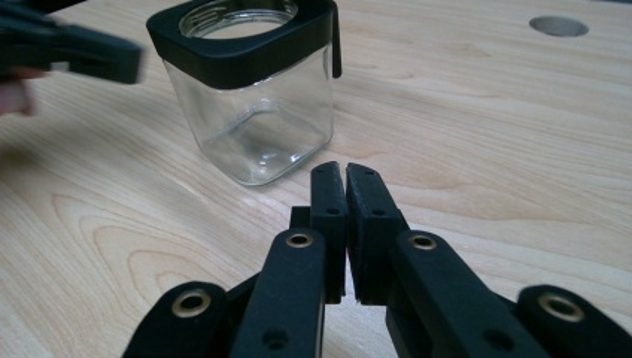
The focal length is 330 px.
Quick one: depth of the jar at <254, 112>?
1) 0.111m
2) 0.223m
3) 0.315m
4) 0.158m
4) 0.158m
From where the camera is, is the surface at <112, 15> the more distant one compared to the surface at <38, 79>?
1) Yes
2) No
1) Yes
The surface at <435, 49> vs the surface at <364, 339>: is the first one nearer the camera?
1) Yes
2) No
2) No
